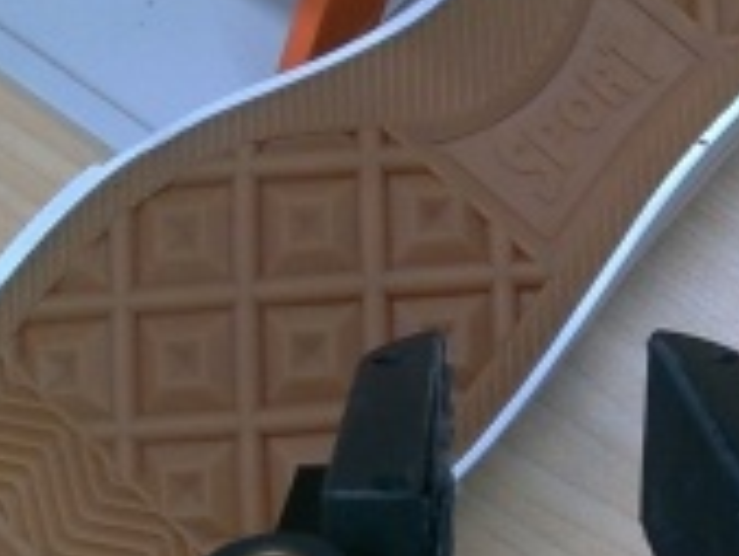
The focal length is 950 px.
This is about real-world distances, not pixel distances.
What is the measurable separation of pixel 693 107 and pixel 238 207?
0.296ft

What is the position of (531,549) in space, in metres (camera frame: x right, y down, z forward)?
(0.037, 0.062, 0.211)

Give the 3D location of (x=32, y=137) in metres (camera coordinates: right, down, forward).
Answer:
(-0.086, -0.036, 0.261)

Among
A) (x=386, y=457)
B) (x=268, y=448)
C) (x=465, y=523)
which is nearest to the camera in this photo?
(x=386, y=457)

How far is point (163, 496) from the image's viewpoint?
0.181 m

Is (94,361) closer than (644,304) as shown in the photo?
Yes

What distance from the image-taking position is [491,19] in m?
0.189

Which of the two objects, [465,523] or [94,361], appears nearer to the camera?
[94,361]

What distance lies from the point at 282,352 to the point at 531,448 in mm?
72

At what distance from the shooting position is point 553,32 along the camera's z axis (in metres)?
0.188

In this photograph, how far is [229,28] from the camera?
0.843 ft

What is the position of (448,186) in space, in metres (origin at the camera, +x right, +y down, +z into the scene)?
(0.016, -0.017, 0.184)

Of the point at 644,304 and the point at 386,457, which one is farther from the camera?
the point at 644,304

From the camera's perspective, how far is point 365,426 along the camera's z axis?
0.284ft

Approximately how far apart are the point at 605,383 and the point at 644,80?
0.248 feet

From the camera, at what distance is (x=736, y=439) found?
0.251 ft

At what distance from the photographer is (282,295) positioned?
183mm

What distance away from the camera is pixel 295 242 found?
0.604 feet

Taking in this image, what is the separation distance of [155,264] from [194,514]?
0.048 m

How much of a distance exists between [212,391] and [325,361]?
0.022 meters

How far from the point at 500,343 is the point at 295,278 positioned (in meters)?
0.041

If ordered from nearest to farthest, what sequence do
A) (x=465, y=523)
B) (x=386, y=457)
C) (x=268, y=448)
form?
(x=386, y=457)
(x=268, y=448)
(x=465, y=523)

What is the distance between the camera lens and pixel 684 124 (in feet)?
0.596
